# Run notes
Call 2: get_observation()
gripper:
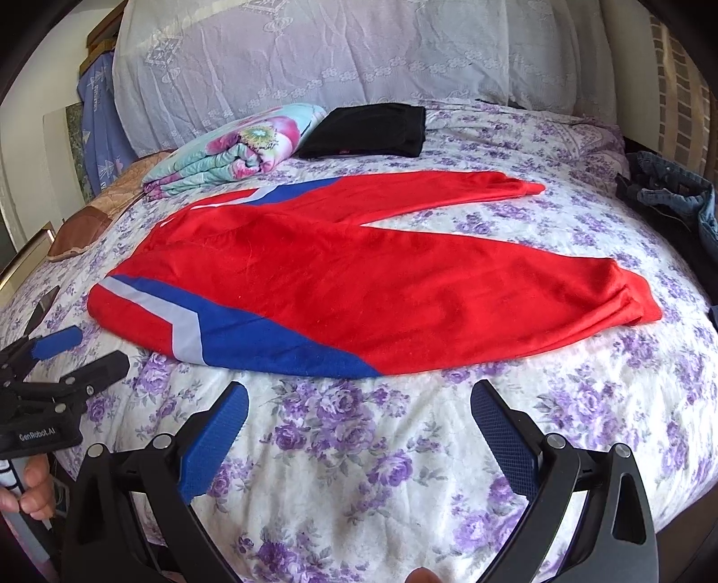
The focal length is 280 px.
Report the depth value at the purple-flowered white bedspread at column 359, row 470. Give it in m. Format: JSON {"estimate_m": 0.120}
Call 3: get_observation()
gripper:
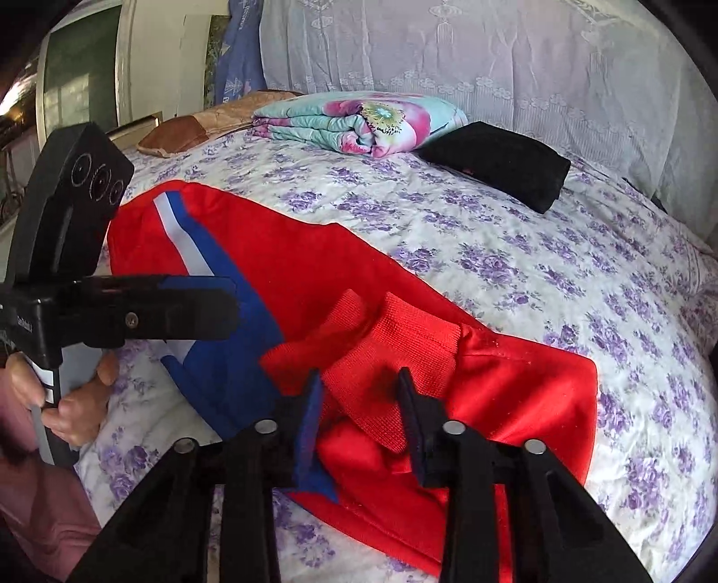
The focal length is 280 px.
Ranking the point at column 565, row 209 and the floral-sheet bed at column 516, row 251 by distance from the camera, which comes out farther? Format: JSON {"estimate": "point at column 565, row 209"}
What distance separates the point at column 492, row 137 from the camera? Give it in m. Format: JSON {"estimate_m": 0.452}
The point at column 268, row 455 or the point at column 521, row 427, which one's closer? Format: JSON {"estimate": "point at column 268, row 455"}
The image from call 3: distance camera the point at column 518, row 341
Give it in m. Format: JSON {"estimate_m": 0.142}
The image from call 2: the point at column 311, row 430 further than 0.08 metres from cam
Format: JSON {"estimate": true}
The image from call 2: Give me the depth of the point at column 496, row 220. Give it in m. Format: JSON {"estimate_m": 0.295}
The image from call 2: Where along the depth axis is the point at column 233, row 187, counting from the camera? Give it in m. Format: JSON {"estimate_m": 0.458}
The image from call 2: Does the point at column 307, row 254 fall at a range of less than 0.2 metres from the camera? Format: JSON {"estimate": false}
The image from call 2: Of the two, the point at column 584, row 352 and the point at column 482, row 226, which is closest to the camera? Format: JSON {"estimate": "point at column 584, row 352"}
